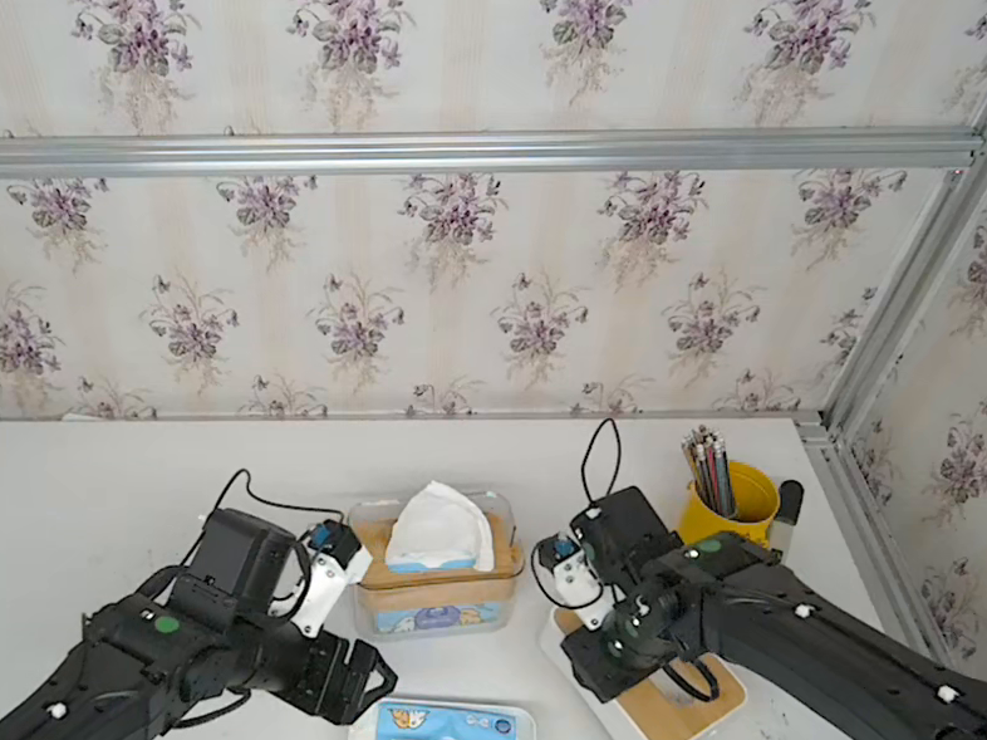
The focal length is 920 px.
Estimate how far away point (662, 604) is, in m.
0.639
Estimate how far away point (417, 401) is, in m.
1.257
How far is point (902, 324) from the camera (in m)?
1.129
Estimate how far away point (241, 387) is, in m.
1.234
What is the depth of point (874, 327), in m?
1.157
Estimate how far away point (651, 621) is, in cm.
65.4
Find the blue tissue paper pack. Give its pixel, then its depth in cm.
(440, 527), 98.4 cm
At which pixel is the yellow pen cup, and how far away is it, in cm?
(754, 500), 101.8 cm
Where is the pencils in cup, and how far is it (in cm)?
(706, 455), 96.9 cm
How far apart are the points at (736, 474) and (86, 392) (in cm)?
82.8
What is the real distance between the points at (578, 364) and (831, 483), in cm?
36.1
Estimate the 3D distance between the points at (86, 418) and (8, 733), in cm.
81.4
